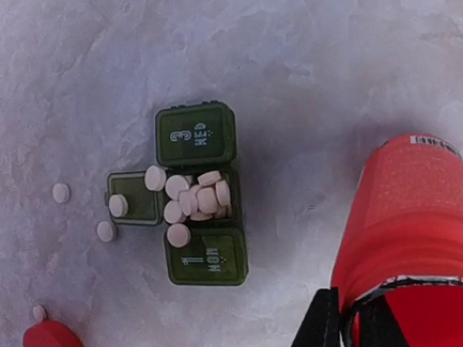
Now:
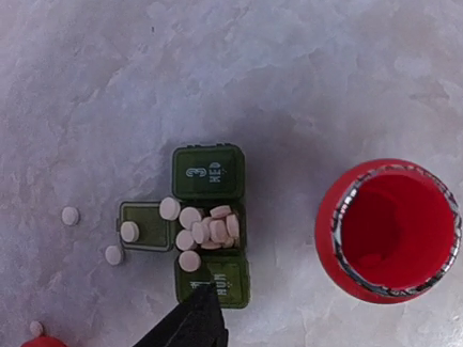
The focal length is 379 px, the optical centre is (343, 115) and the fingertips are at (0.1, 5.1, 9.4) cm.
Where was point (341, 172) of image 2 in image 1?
[345, 125]
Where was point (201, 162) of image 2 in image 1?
[186, 124]
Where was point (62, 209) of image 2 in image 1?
[53, 187]
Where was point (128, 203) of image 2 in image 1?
[116, 174]
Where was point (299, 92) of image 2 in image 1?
[295, 38]
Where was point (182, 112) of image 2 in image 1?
[168, 71]
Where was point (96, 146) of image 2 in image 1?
[82, 117]
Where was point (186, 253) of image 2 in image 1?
[174, 227]
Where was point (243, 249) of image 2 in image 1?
[237, 218]
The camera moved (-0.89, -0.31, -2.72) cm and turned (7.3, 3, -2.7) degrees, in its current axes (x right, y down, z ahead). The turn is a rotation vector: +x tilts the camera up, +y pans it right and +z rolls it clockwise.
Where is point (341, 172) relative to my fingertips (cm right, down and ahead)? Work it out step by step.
In image 1: (345, 125)
Lens distortion: small
Without the rotation = (345, 125) rotated by (-7.3, -3, 2.7) degrees = (323, 173)
Parallax in x = 323 - 341 = -18 px
Pixels from centre = 323 - 343 = -20 px
Depth = (focal length * move right - pixels from centre * move ahead) / parallax = (379 * (-0.89) - (-20) * (-2.72)) / (-18) = (-337.31 - 54.4) / (-18) = -391.71 / (-18) = 21.8 cm
Right of the camera = (x - centre x) * depth / focal length = (341 - 343) * 21.8 / 379 = -0.1 cm
Down from the camera = (y - centre y) * depth / focal length = (172 - 115) * 21.8 / 379 = 3.3 cm
From the fingertips = (right, down, depth) - fingertips = (-0.1, 3.3, 21.8) - (0.1, 5.1, 9.4) = (-0.2, -1.8, 12.4) cm
Between the fingers? no
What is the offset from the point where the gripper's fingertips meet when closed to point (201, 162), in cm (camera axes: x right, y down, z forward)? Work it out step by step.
In image 1: (186, 124)
Lens distortion: large, but it has little effect on this depth
Without the rotation = (186, 124) rotated by (-7.3, -3, 2.7) degrees = (159, 165)
Parallax in x = 159 - 201 = -42 px
Pixels from centre = 159 - 343 = -184 px
Depth = (focal length * move right - pixels from centre * move ahead) / parallax = (379 * (-0.89) - (-184) * (-2.72)) / (-42) = (-337.31 - 500.48) / (-42) = -837.79 / (-42) = 19.9 cm
Right of the camera ≈ -7.9 cm
Down from the camera ≈ 2.6 cm
From the fingertips = (right, down, depth) - fingertips = (-7.9, 2.6, 19.9) - (0.1, 5.1, 9.4) = (-8.0, -2.5, 10.5) cm
Between the fingers? no
